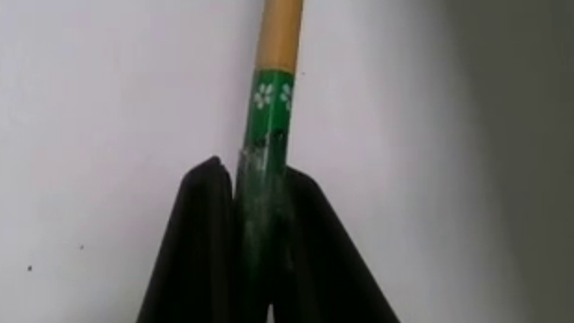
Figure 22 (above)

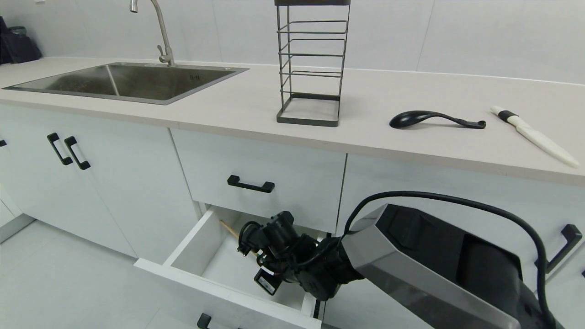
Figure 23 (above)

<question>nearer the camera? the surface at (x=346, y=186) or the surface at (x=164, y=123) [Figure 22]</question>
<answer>Looks like the surface at (x=164, y=123).</answer>
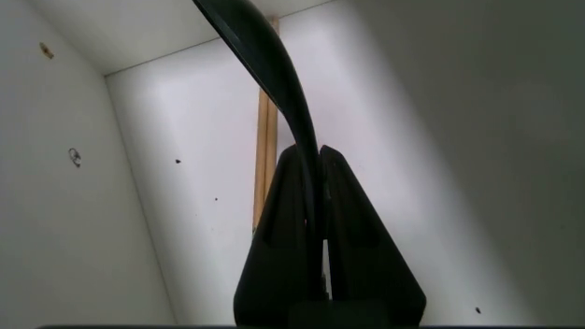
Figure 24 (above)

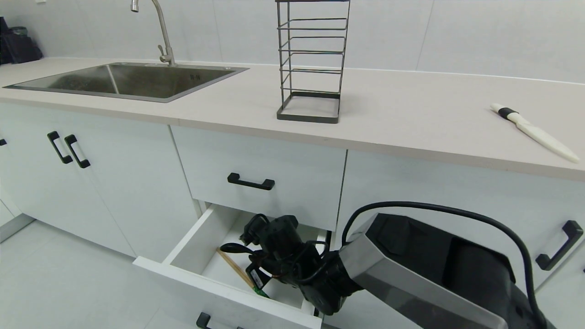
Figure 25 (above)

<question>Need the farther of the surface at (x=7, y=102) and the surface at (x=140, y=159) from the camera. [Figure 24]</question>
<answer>The surface at (x=140, y=159), by depth.</answer>
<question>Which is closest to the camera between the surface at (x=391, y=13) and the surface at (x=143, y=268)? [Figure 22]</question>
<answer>That's the surface at (x=143, y=268).</answer>
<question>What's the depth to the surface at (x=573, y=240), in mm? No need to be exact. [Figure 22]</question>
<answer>222 millimeters, roughly.</answer>
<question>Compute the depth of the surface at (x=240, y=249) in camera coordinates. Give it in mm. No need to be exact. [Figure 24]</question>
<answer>Maybe 190 millimeters.</answer>
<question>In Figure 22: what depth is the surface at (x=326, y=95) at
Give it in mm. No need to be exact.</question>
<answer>Roughly 201 millimeters.</answer>
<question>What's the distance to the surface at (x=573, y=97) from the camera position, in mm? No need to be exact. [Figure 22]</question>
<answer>Maybe 225 millimeters.</answer>
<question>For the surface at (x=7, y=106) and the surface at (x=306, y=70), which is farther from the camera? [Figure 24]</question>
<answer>The surface at (x=306, y=70) sits farther back.</answer>
